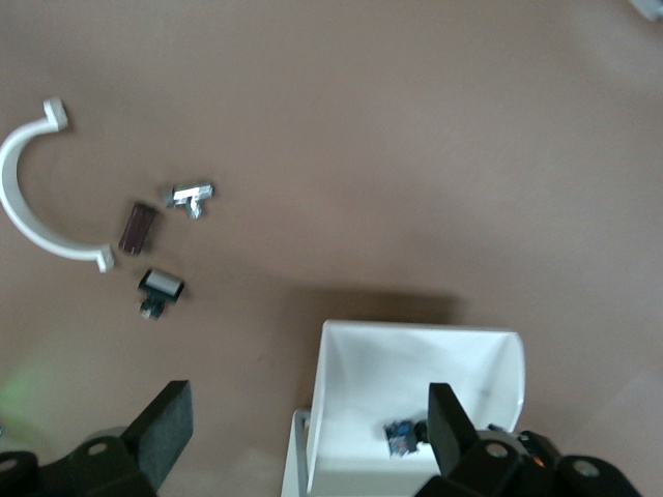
[request] how far away is the drawer at <414, 361> from the camera in this shot
I need it in cm. Round it. Spell it out.
[reply] fifty-two centimetres
[request] I wonder if the point at <624, 224> is further away from the camera than the white curved clip at <11, 194>. Reply YES or NO.
[reply] YES
[request] How far is the drawer at <414, 361> away from the button at <399, 434>? I need it in cm. Round it. Spell it out.
[reply] twelve centimetres
[request] Which is the more faraway one, the point at <178, 38> or the button at <399, 434>?
[reply] the button at <399, 434>
[request] is the point at <356, 363> more distant from the lens than the point at <28, 427>
Reply YES or NO.
[reply] NO
[request] Depth reading at the point at <3, 173>? I need it in cm. Round it. Spell it out.
[reply] forty-four centimetres
[request] Checking: how far is the point at <186, 481> from my camera right now? I need it in cm. Round it. Spell it out.
[reply] sixty-nine centimetres
